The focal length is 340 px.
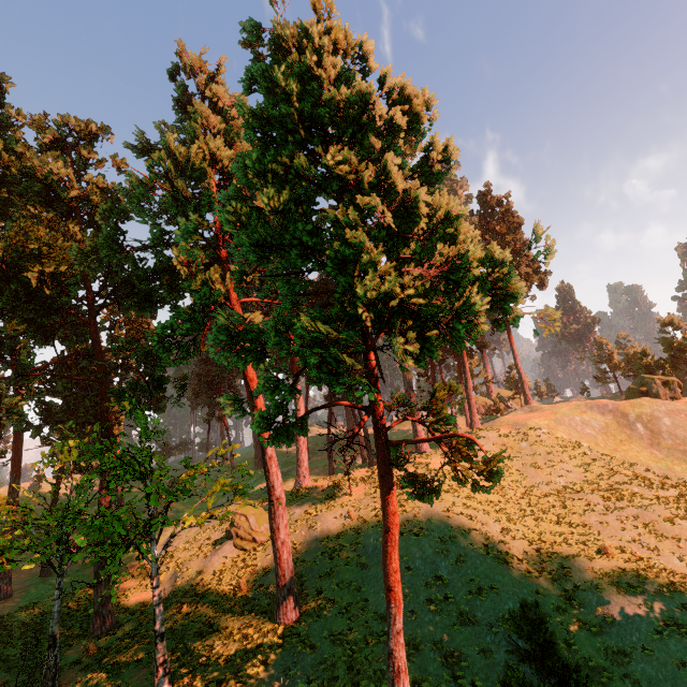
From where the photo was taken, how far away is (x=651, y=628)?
15.6 m

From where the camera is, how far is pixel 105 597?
21453mm

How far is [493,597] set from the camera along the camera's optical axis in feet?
55.9

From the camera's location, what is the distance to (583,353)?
257ft

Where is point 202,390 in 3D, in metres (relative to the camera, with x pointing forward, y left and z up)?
(54.91, 22.56, -7.46)

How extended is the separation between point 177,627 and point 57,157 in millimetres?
32472

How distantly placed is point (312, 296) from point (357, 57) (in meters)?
34.8

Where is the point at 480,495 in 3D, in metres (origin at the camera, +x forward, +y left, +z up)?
(25.17, -10.03, -11.13)

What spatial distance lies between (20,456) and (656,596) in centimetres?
4470

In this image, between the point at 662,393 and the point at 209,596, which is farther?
the point at 662,393

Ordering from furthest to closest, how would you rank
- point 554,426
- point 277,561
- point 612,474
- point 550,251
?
point 554,426
point 612,474
point 277,561
point 550,251

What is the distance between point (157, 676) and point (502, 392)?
236 feet

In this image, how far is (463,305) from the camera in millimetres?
6219

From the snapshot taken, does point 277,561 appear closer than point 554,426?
Yes

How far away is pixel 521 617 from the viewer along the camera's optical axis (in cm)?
1023

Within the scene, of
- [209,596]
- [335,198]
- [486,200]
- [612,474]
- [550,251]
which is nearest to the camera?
[550,251]

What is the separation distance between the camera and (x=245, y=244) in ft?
27.9

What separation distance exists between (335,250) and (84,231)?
30420 mm

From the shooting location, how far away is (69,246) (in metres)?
20.8

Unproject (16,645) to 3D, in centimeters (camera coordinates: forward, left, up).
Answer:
(2038, 1939, -1792)

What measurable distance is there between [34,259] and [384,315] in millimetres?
21296

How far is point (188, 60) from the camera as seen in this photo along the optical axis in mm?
22031

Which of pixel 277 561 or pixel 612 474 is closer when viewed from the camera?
pixel 277 561
